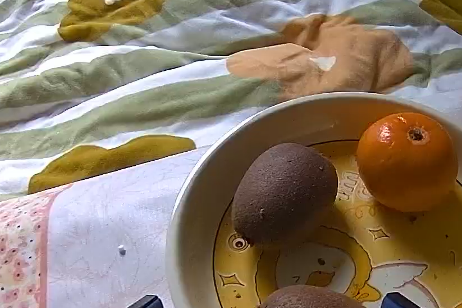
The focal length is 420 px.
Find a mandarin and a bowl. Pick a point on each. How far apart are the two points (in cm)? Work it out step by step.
Mandarin: at (407, 162), depth ≈ 20.5 cm
Bowl: at (188, 209), depth ≈ 21.6 cm
Offset across the image ≈ 11.5 cm
Depth offset = 21.6 − 20.5 = 1.1 cm
Distance = √(offset across the image² + depth offset²) = √(11.5² + 1.1²) = 11.6 cm
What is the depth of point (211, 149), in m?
0.23
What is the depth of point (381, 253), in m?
0.22
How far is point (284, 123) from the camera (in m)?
0.26
